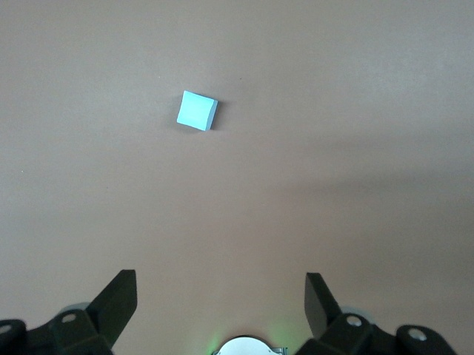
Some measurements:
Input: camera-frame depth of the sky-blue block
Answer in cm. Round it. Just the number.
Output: 54
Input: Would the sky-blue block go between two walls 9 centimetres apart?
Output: yes
